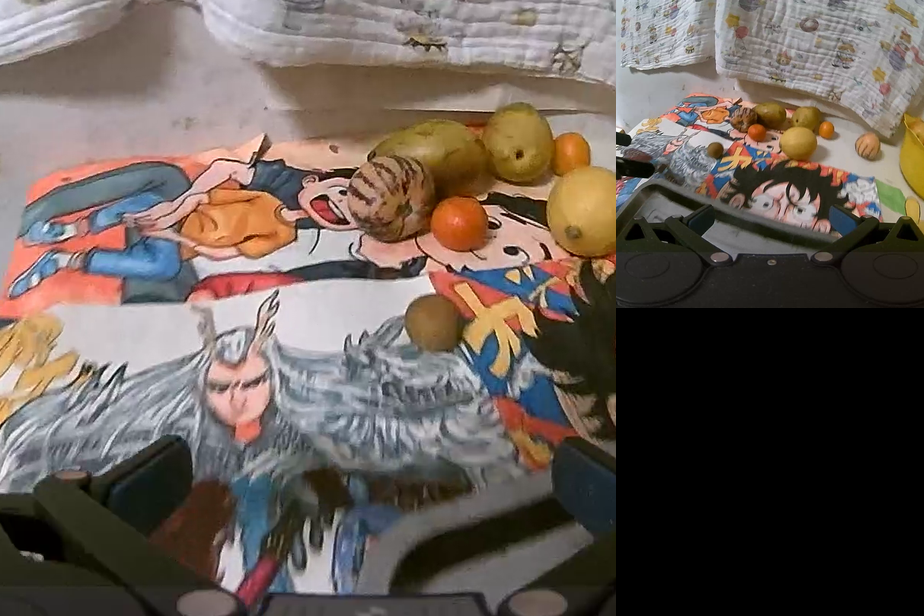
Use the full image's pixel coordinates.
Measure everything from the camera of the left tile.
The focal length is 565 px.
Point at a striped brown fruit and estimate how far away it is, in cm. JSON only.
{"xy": [392, 197], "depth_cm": 30.9}
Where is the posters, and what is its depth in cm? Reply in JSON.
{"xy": [215, 323], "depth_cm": 26.5}
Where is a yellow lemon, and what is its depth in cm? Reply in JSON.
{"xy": [590, 209], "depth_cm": 30.8}
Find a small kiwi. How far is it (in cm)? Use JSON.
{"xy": [431, 321], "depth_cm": 26.1}
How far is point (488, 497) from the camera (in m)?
0.199
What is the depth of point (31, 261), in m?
0.289
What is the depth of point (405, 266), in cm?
31.9
